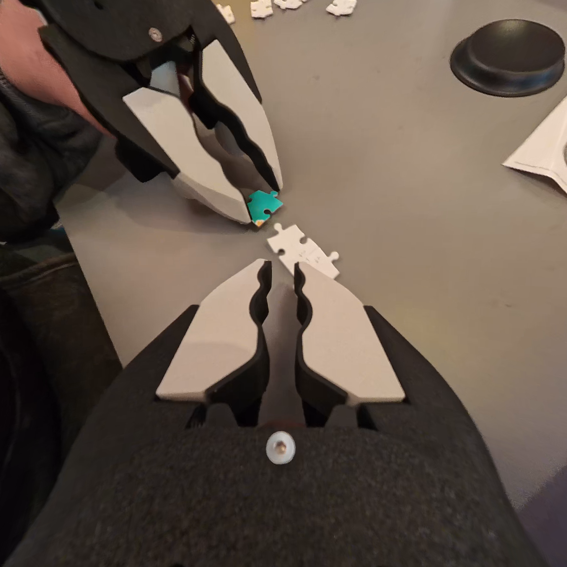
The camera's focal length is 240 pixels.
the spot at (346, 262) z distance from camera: 17.1 centimeters
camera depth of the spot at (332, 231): 18.0 centimeters
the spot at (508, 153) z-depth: 18.6 centimeters
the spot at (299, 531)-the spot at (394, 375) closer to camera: the spot at (299, 531)
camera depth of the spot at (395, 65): 23.1 centimeters
